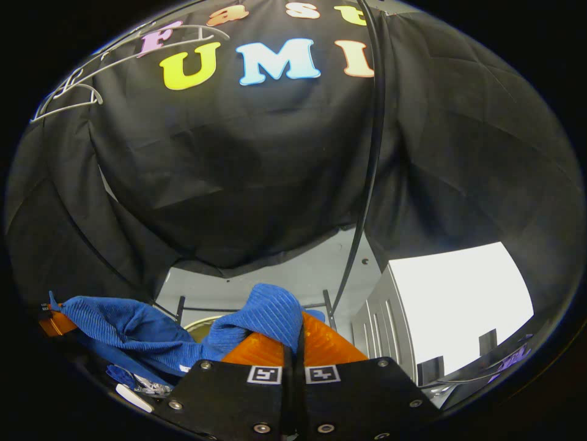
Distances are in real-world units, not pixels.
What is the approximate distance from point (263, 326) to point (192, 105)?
979mm

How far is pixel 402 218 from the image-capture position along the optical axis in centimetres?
111.0

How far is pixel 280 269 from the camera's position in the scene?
116.8 cm

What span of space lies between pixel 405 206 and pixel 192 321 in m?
1.48

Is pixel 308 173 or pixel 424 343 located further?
pixel 308 173

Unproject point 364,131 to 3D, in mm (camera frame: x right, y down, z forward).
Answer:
(360, -515, 864)

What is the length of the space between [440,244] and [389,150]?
650 millimetres

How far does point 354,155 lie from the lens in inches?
37.59

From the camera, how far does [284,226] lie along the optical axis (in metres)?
1.14

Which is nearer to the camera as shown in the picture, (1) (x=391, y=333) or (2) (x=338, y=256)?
(1) (x=391, y=333)

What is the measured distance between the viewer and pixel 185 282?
107.0 cm

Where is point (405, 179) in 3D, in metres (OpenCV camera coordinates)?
(0.662, -0.282, 1.008)

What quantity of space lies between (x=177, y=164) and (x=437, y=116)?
1248mm

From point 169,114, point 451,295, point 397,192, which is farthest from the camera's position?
point 397,192

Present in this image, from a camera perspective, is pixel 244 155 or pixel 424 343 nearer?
pixel 424 343

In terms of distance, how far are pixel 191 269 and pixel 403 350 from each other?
126.9 centimetres

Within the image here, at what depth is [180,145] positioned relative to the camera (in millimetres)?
760

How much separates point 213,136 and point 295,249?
917mm

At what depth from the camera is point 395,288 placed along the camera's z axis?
0.41 metres

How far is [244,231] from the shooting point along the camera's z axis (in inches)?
43.34

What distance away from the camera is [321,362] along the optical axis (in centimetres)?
7.2

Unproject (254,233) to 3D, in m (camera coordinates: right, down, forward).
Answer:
(-0.229, 0.082, 1.121)

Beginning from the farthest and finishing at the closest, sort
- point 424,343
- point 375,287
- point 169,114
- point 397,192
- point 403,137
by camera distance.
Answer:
point 397,192, point 403,137, point 169,114, point 375,287, point 424,343
